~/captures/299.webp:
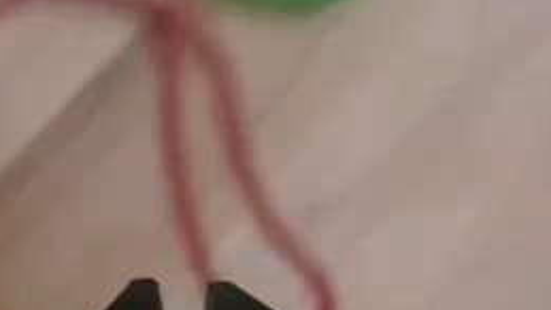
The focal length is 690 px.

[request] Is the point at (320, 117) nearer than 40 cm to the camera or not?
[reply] Yes
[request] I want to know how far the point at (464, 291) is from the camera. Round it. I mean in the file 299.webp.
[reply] It's 18 cm away.
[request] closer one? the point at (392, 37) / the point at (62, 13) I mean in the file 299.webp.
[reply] The closer one is the point at (62, 13).
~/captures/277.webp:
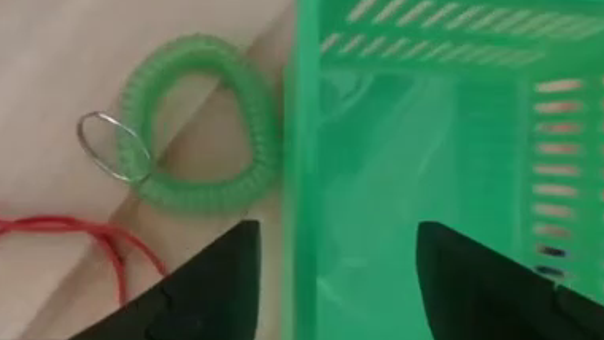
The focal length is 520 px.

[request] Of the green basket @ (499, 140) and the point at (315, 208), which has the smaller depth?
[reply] The point at (315, 208) is closest.
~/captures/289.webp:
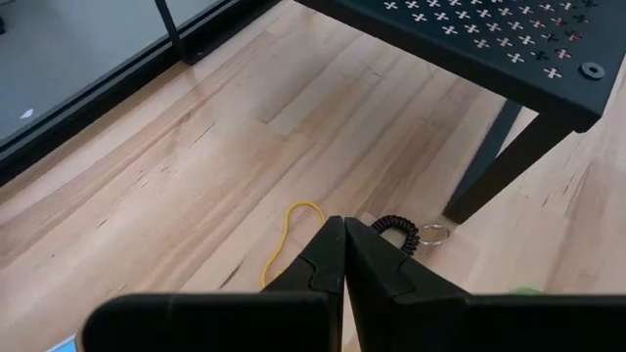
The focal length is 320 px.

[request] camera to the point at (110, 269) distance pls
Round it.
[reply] I'd say 23 cm.
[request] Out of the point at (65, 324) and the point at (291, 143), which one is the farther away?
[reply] The point at (291, 143), by depth.
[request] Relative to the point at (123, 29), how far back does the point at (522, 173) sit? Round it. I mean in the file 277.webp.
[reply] My estimate is 4 cm.
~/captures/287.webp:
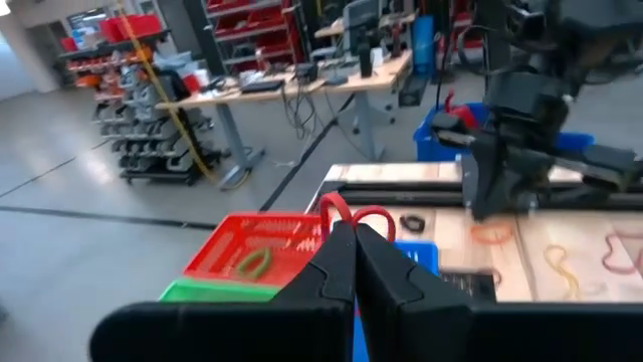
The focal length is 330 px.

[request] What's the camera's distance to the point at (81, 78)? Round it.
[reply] Somewhere near 277 cm.
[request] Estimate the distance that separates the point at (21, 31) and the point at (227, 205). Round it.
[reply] Straight line: 576 cm.
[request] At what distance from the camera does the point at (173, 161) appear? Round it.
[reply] Looks like 287 cm.
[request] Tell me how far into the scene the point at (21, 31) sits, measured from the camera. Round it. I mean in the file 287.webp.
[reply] It's 532 cm away.
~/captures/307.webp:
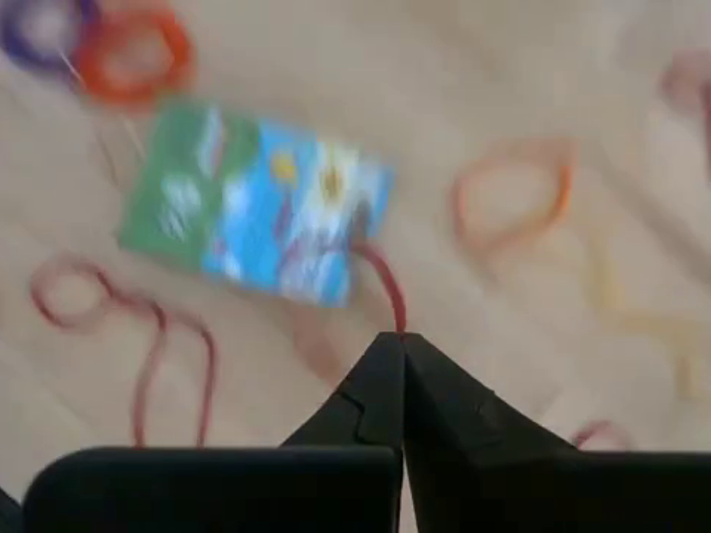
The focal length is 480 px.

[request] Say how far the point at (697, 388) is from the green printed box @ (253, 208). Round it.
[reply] It's about 25 cm.
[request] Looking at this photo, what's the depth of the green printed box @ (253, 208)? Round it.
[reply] It's roughly 22 cm from the lens.
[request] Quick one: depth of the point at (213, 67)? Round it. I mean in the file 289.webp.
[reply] The point at (213, 67) sits about 33 cm away.
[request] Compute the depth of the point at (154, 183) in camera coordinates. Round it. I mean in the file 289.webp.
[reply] Looks like 26 cm.
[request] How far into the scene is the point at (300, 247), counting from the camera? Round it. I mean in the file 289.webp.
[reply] Depth: 24 cm.
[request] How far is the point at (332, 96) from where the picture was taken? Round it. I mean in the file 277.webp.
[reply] 16 cm from the camera.
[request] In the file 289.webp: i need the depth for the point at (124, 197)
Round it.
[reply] About 26 cm.
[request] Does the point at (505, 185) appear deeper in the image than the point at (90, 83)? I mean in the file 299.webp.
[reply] Yes
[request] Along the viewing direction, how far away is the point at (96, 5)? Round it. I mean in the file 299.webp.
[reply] 14 cm or so.
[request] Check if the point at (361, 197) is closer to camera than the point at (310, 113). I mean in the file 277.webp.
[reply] No
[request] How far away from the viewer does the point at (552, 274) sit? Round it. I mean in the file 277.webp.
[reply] 18 cm from the camera.
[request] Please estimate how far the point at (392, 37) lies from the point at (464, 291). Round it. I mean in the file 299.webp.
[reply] Looks like 7 cm.
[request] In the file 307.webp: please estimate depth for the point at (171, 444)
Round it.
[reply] Close to 24 cm.
